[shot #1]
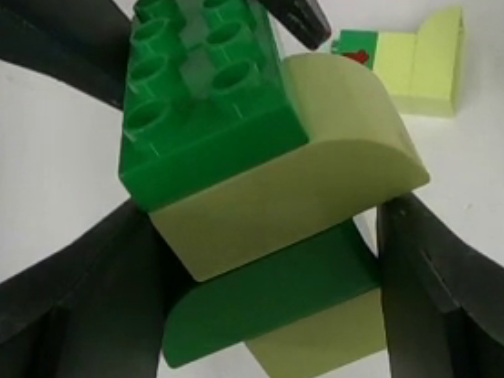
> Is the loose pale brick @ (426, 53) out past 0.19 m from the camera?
Yes
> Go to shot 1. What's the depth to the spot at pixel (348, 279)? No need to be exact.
Approximately 0.14 m
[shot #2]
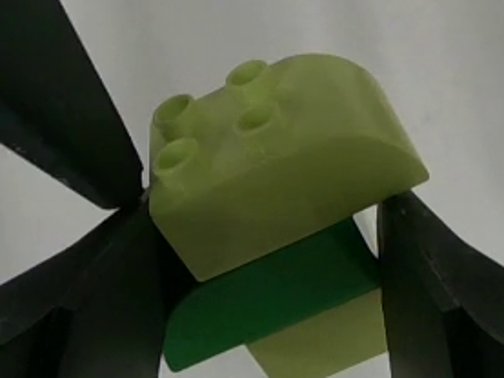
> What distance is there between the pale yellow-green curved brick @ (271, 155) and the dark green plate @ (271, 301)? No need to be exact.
Approximately 0.03 m
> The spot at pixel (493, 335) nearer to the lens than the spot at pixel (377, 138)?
Yes
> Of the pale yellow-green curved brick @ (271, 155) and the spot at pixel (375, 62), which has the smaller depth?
The pale yellow-green curved brick @ (271, 155)
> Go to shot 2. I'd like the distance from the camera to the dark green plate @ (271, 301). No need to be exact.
Approximately 0.14 m
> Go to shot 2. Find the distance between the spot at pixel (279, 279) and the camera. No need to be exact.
Approximately 0.14 m
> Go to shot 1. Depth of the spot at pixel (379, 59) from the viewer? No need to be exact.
Approximately 0.34 m
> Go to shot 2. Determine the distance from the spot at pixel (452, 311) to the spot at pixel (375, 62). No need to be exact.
Approximately 0.28 m
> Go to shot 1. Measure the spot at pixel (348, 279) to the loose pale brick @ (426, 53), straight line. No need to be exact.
Approximately 0.22 m
